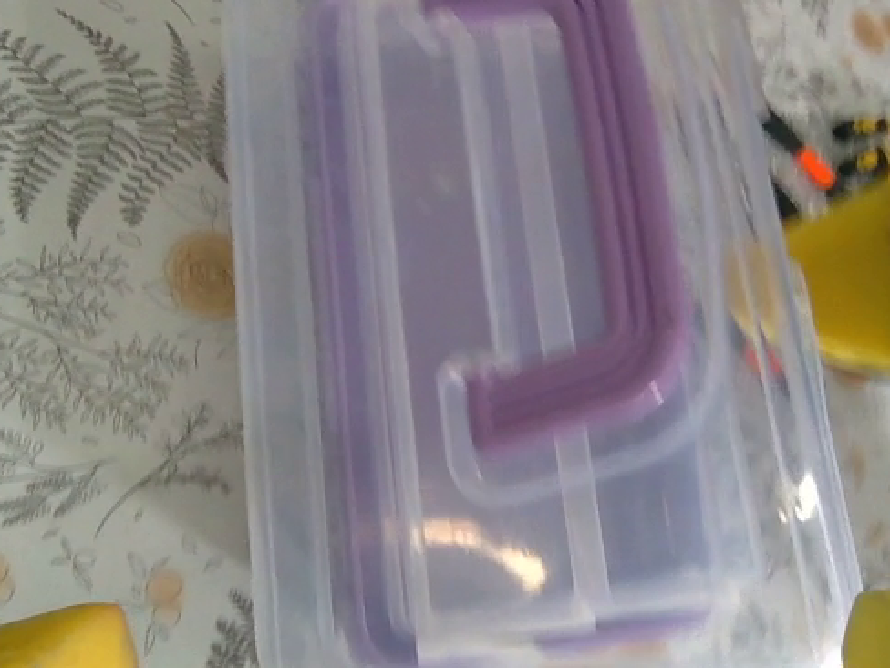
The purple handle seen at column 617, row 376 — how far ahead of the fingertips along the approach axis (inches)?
2.9 inches
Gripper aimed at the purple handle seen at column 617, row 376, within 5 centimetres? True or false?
true
